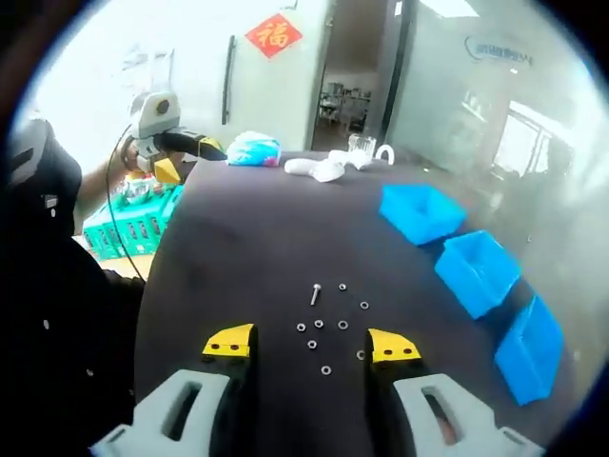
Is distance camera to the spot at (272, 87) smaller than 99 inches? Yes or no? -> yes
Could you estimate how far the spot at (237, 232) is from the camera in inches? -> The depth of the spot at (237, 232) is 11 inches.
In this image, which is closer: the spot at (227, 363) or the spot at (232, 247)? -> In the comparison between the spot at (227, 363) and the spot at (232, 247), the closer to the camera is the spot at (227, 363).
Nearer to camera: the spot at (402, 357), or the spot at (368, 134)? -> Of the spot at (402, 357) and the spot at (368, 134), the lower depth value goes to the spot at (402, 357).
I want to know how far the spot at (382, 280) is from the camera. I need it in inches. -> From where the picture was taken, the spot at (382, 280) is about 9 inches away.
So how far is the spot at (272, 87) from the spot at (368, 134) in inches? -> The vector from the spot at (272, 87) to the spot at (368, 134) has a length of 40 inches.
